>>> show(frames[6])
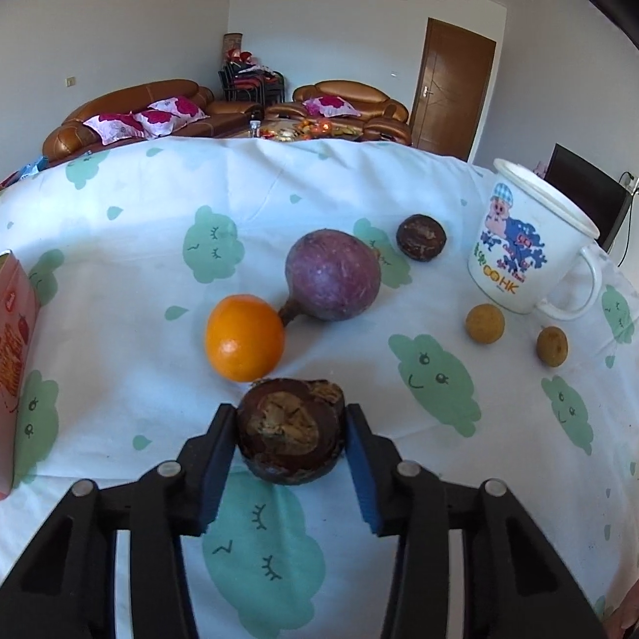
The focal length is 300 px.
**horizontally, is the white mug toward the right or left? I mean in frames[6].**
Right.

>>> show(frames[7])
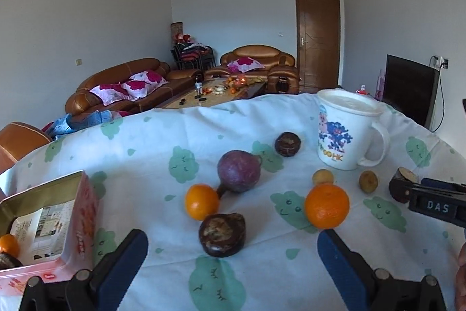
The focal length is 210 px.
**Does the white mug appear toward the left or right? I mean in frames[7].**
Right.

